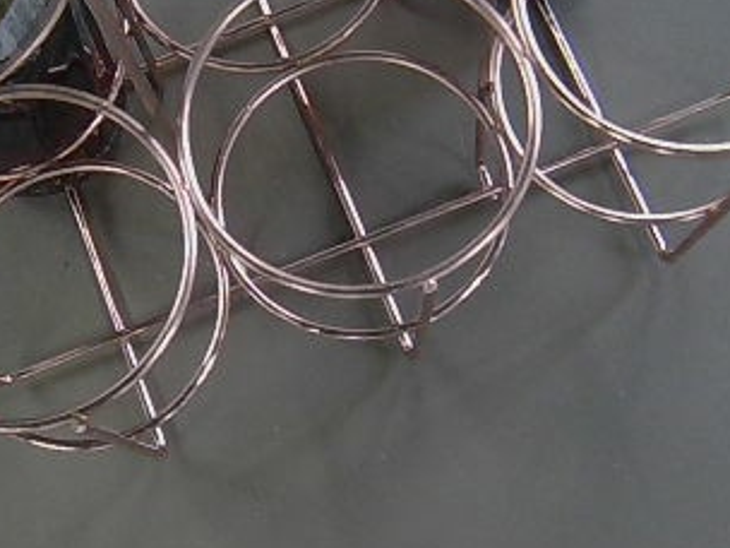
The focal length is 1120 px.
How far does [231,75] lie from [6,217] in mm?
95

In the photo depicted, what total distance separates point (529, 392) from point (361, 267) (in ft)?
0.23

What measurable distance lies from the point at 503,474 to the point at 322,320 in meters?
0.08

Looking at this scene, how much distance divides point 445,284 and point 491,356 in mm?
29

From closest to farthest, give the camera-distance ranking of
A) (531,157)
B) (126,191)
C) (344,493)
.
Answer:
1. (531,157)
2. (344,493)
3. (126,191)

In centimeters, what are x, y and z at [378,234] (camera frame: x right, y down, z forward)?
(0.4, -1.3, 38.1)

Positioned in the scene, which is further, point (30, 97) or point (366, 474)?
point (366, 474)

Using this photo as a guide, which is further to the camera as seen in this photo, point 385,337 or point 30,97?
point 385,337

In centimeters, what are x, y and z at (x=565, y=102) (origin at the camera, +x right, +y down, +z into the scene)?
(6.1, -5.3, 35.6)

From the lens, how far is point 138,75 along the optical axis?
0.37 meters

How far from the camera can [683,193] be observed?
387 millimetres

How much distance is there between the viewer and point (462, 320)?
0.38m

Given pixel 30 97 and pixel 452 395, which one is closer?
pixel 30 97

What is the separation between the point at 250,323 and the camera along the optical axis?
1.241ft

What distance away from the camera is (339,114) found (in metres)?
0.40

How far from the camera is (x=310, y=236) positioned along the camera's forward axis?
38.5cm

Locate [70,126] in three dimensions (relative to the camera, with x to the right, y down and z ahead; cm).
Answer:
(-8.9, -4.5, 33.4)

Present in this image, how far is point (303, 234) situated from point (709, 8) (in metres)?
0.16

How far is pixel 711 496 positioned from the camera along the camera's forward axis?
0.36m

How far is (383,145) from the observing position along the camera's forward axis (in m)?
0.39

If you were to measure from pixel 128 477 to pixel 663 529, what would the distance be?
6.85 inches

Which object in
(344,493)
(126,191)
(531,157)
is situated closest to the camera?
(531,157)

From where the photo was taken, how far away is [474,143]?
39.2cm
